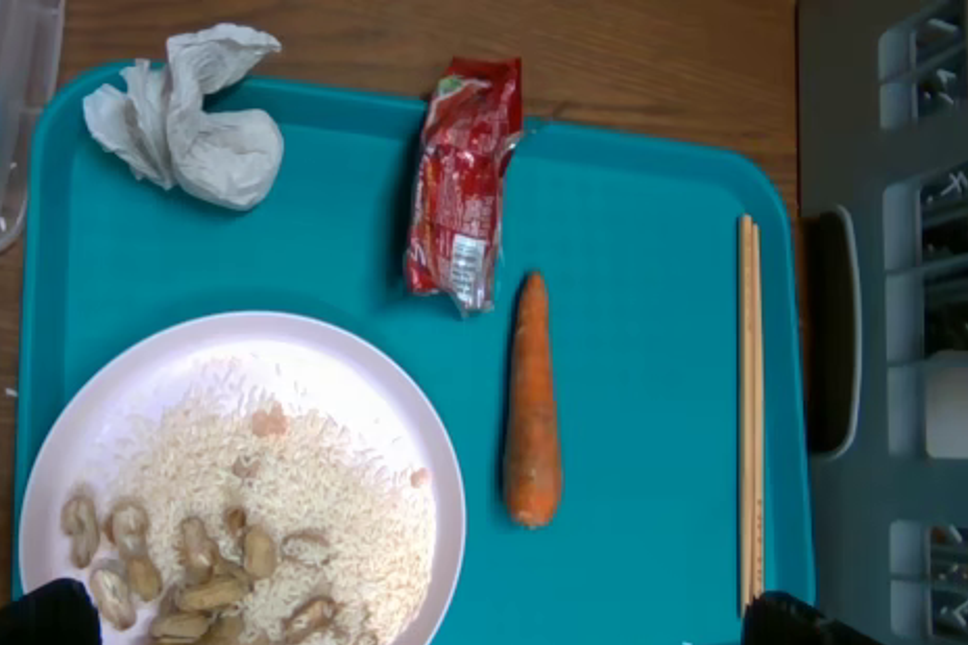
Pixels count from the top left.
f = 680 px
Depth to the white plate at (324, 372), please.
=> 0.314m
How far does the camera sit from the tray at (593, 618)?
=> 0.361m
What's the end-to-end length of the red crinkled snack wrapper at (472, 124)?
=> 0.117m
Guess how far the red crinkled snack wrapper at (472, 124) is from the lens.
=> 0.338m
